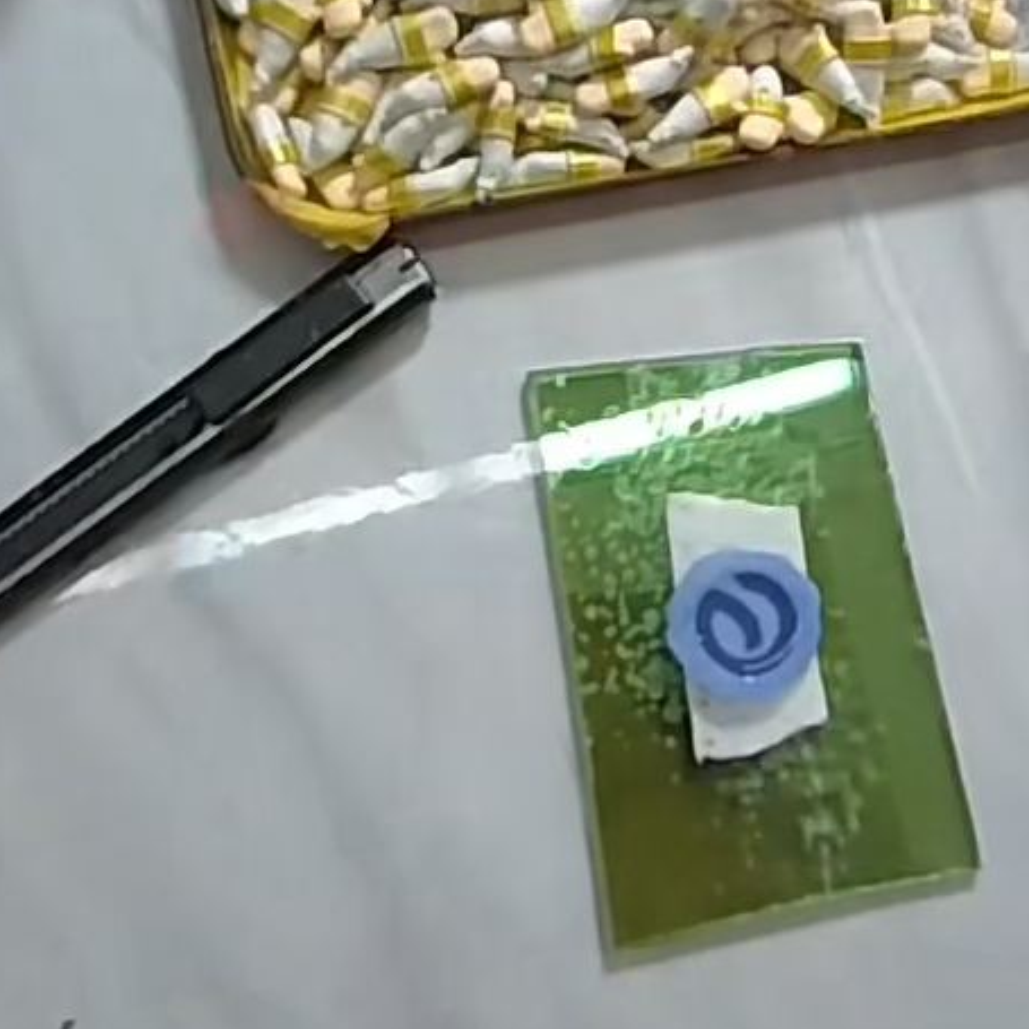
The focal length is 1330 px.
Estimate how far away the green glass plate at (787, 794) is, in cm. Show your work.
Endpoints: (709, 353), (795, 924)
True size ≈ 10.6 cm
Size in pixels = √((795 - 709)² + (924 - 353)²) = 577 px
Distance = focal length × true size / size in pixels = 1330 × 10.6 / 577 = 24.4 cm
